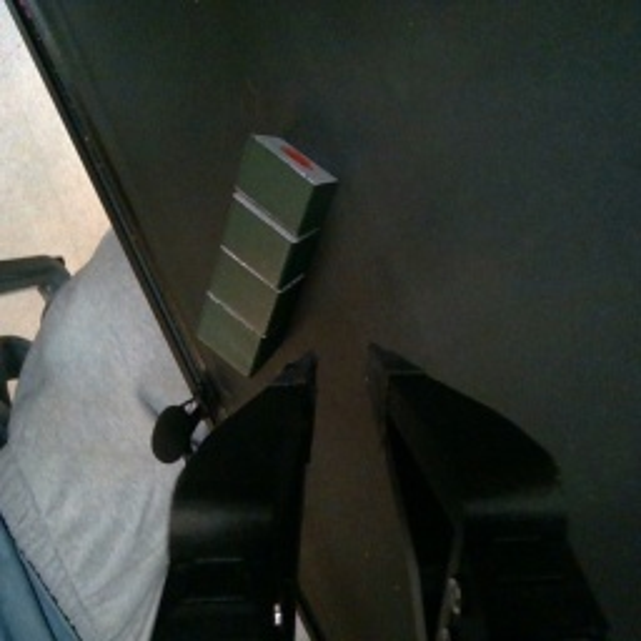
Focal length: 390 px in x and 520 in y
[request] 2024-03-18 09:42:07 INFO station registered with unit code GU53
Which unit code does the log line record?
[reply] The log line records the unit code GU53.
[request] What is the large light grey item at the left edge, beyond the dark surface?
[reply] A piece of clothing on a person
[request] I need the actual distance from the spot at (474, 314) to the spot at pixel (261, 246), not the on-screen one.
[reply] about 11.6 cm
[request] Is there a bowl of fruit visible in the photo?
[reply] No, there is no bowl of fruit visible.
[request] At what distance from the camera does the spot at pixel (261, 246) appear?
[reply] about 20.6 cm
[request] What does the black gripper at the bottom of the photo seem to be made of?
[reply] Black plastic
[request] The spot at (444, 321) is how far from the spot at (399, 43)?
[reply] about 10.9 cm
